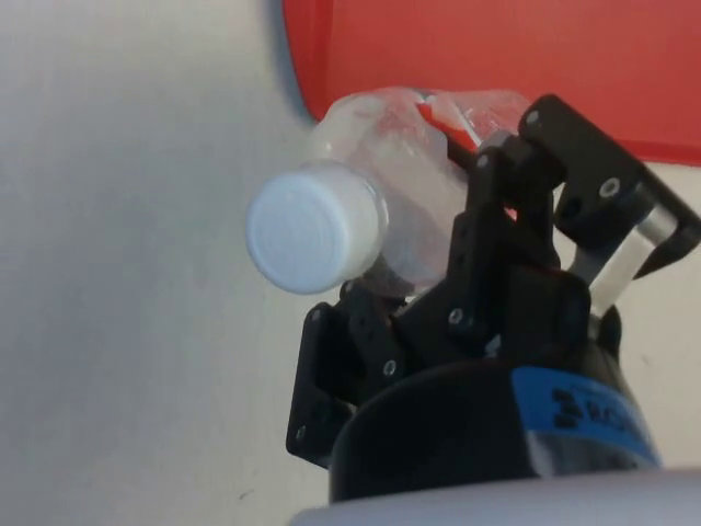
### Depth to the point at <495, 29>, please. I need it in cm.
39.9 cm

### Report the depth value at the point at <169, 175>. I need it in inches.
16.5 in

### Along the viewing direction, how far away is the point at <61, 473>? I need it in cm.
52.2 cm

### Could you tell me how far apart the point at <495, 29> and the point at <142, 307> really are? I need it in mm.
292 mm

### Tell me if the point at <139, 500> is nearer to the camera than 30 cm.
no

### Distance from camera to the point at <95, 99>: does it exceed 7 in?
yes

